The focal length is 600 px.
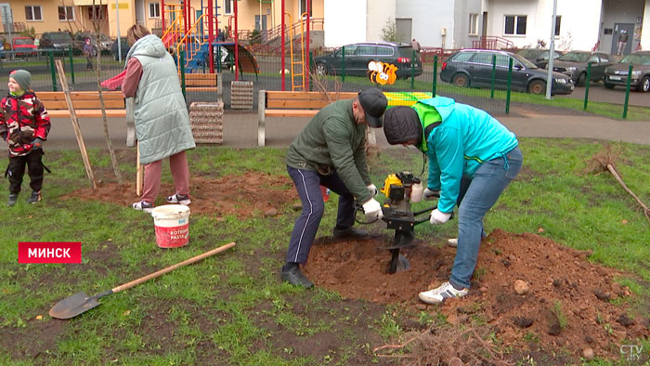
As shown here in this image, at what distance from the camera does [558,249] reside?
4.94 meters

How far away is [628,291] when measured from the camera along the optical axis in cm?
438

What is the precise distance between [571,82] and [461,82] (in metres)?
3.49

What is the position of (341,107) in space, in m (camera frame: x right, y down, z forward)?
(0.12, -0.55, 4.31)

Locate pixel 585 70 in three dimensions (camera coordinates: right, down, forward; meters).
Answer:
(10.26, -4.44, 23.53)

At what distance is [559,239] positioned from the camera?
18.2 ft

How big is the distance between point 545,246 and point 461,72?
50.2ft

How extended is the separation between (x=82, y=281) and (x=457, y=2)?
32.9 metres

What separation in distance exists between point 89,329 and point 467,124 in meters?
2.79

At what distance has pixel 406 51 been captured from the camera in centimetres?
2156

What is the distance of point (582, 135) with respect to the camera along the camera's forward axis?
1155 cm

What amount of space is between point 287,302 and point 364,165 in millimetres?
1325

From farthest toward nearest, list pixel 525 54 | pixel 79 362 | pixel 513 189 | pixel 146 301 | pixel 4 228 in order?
pixel 525 54 → pixel 513 189 → pixel 4 228 → pixel 146 301 → pixel 79 362

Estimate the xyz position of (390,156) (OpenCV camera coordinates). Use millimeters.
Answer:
(967, -391, 8820)

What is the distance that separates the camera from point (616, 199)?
6883mm

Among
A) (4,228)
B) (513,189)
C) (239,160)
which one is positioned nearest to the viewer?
(4,228)

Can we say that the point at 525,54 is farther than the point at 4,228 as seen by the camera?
Yes

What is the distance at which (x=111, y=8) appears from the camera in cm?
4147

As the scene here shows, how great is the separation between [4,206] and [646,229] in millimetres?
6493

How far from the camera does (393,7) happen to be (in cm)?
3341

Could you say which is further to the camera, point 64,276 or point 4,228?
point 4,228

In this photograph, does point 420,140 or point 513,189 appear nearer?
point 420,140

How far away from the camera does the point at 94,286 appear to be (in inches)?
174
